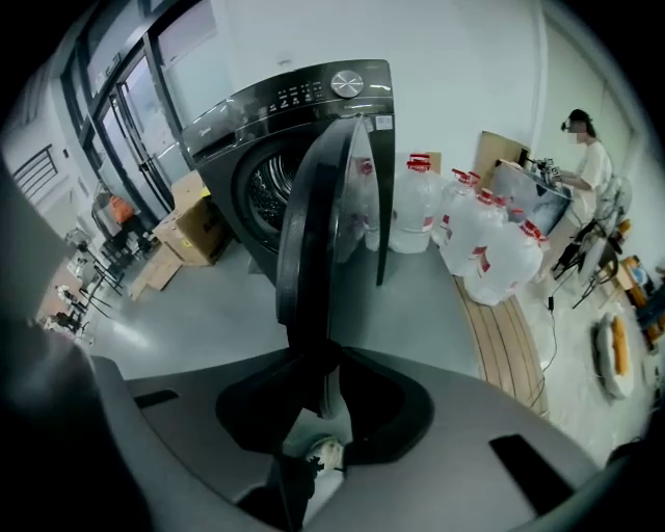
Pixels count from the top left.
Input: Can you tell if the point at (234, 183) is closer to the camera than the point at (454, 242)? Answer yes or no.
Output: Yes
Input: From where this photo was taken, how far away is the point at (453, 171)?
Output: 69.3 centimetres
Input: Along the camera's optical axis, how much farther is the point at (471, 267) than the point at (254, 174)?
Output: 31.5 centimetres
